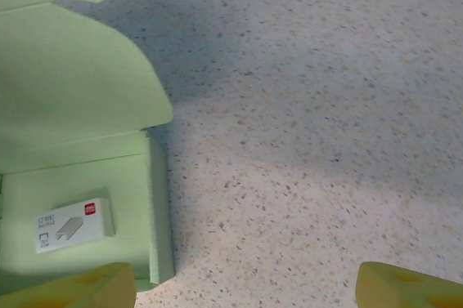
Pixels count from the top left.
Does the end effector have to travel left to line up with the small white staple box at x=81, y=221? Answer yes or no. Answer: yes
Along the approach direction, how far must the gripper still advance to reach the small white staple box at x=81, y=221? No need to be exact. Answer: 13 cm
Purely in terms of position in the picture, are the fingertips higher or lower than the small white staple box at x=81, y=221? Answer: lower
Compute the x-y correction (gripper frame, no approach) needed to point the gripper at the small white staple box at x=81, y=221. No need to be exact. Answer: left 12 cm and down 8 cm
